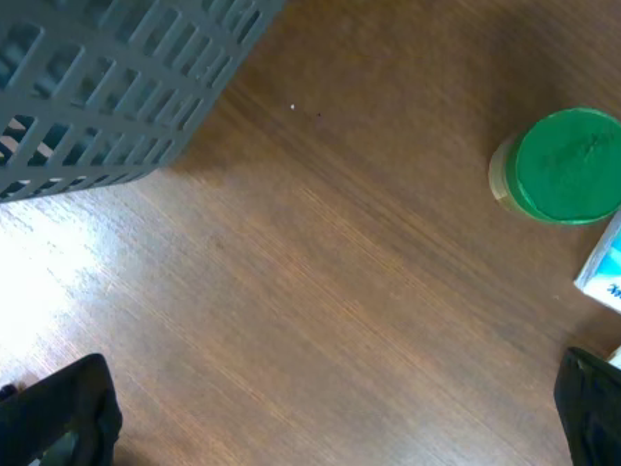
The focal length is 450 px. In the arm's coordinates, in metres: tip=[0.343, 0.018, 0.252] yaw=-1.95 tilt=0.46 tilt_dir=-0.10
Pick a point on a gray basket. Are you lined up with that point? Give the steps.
Gray basket: at (67, 63)
Where the gripper would land: (382, 254)
Error right in the picture ~ -0.124 m
Error up in the picture ~ 0.095 m
Picture right, in the arm's axes = (cos(yaw), sin(yaw)) = (cos(-1.95), sin(-1.95)) = (-0.370, -0.929)
Picture up, in the arm's axes = (-sin(yaw), cos(yaw)) = (0.929, -0.370)
Move = error right * picture right + error up * picture up = -0.124 * (-0.370, -0.929) + 0.095 * (0.929, -0.370) = (0.134, 0.080) m
New position = tip + move = (0.343, 0.018) + (0.134, 0.080) = (0.477, 0.098) m
Length of the move = sqrt(0.134**2 + 0.080**2) = 0.156 m
Lined up (within 0.02 m)? 0.156 >= 0.02, so no
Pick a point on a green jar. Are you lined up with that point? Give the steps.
Green jar: at (563, 174)
Where the gripper would land: (382, 254)
Error right in the picture ~ 0.105 m
Error up in the picture ~ 0.056 m
Picture right, in the arm's axes = (cos(yaw), sin(yaw)) = (cos(-1.95), sin(-1.95)) = (-0.370, -0.929)
Picture up, in the arm's axes = (-sin(yaw), cos(yaw)) = (0.929, -0.370)
Move = error right * picture right + error up * picture up = 0.105 * (-0.370, -0.929) + 0.056 * (0.929, -0.370) = (0.013, -0.118) m
New position = tip + move = (0.343, 0.018) + (0.013, -0.118) = (0.356, -0.100) m
Length of the move = sqrt(0.013**2 + (-0.118)**2) = 0.119 m
Lined up (within 0.02 m)? 0.119 >= 0.02, so no
